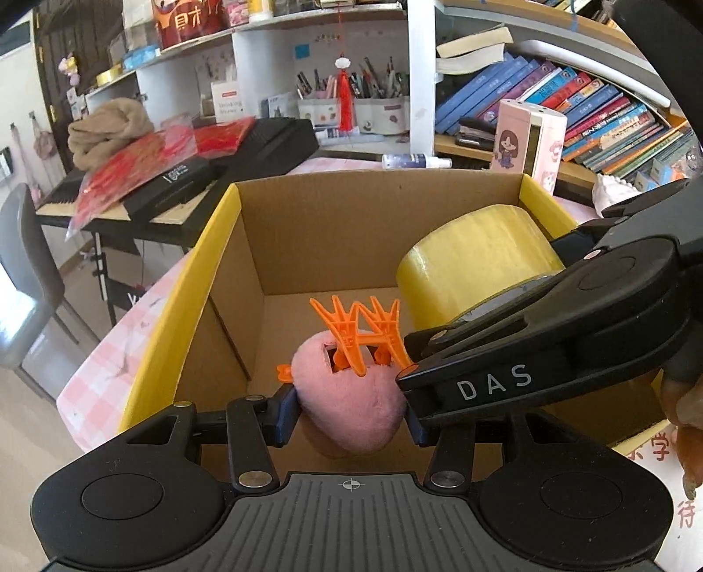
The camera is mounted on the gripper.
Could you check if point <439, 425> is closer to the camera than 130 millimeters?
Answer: Yes
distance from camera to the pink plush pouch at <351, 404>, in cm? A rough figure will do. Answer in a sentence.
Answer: Looking through the camera, the pink plush pouch at <351, 404> is about 11 centimeters away.
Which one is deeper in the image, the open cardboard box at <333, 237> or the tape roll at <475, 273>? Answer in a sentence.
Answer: Of the two, the tape roll at <475, 273> and the open cardboard box at <333, 237>, the farther is the open cardboard box.
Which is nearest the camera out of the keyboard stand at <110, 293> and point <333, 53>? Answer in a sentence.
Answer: The keyboard stand at <110, 293> and point <333, 53> differ in depth, and the closer of them is point <333, 53>.
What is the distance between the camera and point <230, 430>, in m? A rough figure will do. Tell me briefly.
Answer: The distance from the camera to point <230, 430> is 0.08 meters.
